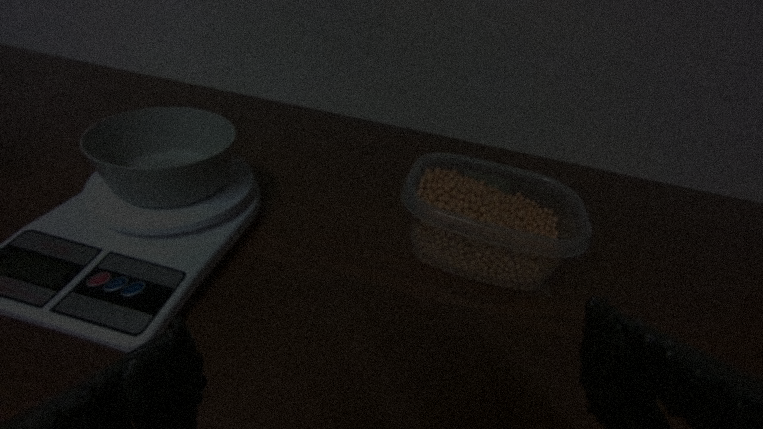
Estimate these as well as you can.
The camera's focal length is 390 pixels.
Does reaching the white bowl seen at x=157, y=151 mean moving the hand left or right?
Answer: The white bowl seen at x=157, y=151? left.
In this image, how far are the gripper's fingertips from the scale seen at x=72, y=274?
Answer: approx 29.1 cm
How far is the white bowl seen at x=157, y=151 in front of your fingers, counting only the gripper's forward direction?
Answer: 29.8 cm forward.
